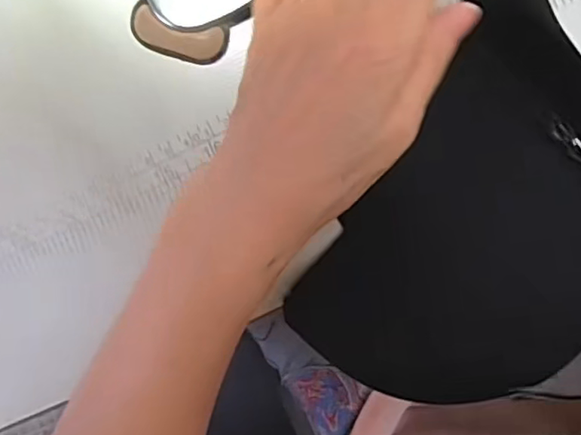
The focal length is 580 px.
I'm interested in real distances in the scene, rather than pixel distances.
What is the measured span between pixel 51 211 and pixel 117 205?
3.1 centimetres

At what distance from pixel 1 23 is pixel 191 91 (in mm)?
89

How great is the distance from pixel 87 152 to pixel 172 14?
0.072 meters

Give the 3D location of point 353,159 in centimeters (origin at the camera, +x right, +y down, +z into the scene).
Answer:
(2.1, -2.0, 19.2)

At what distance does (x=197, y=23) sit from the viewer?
254 millimetres

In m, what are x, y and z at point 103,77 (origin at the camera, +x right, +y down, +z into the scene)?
(-0.082, -0.062, 0.262)

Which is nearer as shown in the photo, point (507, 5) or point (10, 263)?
point (507, 5)

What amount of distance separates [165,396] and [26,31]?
170 mm

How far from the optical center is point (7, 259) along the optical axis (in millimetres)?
282

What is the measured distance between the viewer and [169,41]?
10.17 inches

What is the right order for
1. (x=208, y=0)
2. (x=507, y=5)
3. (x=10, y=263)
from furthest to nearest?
1. (x=10, y=263)
2. (x=208, y=0)
3. (x=507, y=5)

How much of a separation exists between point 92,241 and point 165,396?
89 mm

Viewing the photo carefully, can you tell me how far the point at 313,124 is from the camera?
0.189m

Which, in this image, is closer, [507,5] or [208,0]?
[507,5]

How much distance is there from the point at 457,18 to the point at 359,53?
0.055 m

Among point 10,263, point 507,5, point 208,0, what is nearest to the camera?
point 507,5

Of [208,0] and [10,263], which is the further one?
[10,263]

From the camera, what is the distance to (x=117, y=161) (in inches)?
10.49

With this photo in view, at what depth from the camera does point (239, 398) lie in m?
0.805

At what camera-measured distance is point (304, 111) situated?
7.46 inches

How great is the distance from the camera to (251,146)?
0.197 m

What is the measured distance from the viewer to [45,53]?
26.3 cm

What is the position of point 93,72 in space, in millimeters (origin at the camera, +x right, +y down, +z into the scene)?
(-87, -64, 262)
